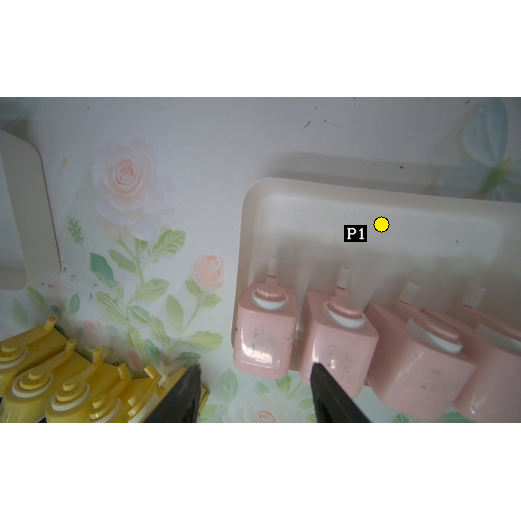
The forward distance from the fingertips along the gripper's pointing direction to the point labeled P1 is 0.136 m.
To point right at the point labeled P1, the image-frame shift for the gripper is up.
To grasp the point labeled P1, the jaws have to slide right.
